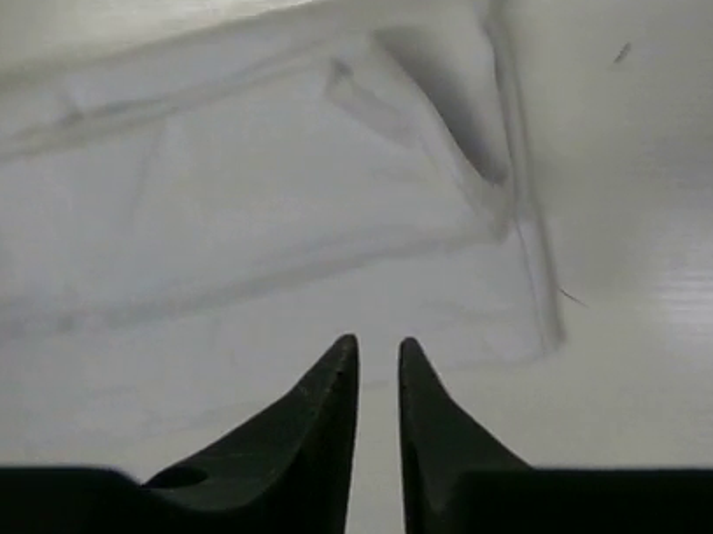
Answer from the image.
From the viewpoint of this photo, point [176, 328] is 13 inches away.
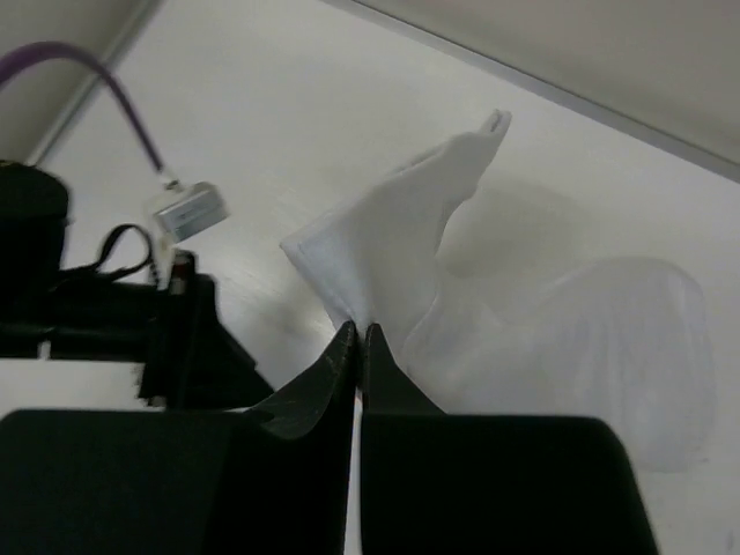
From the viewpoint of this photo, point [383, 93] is 22 inches away.
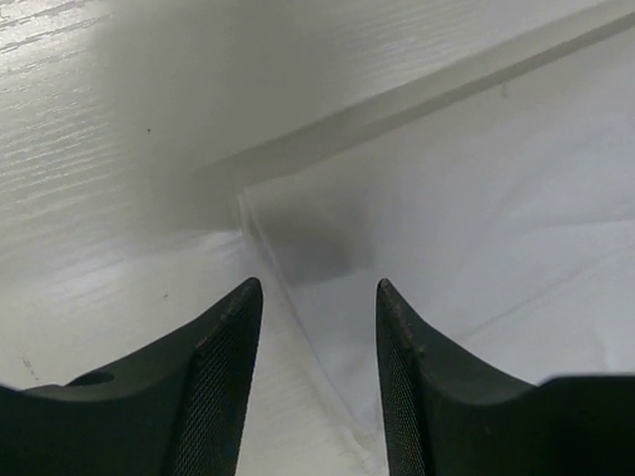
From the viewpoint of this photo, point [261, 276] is 7 inches away.
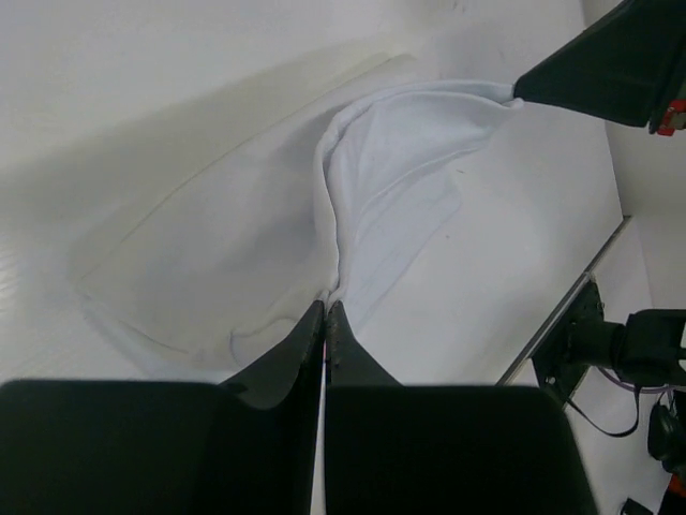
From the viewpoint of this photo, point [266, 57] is 12 inches away.
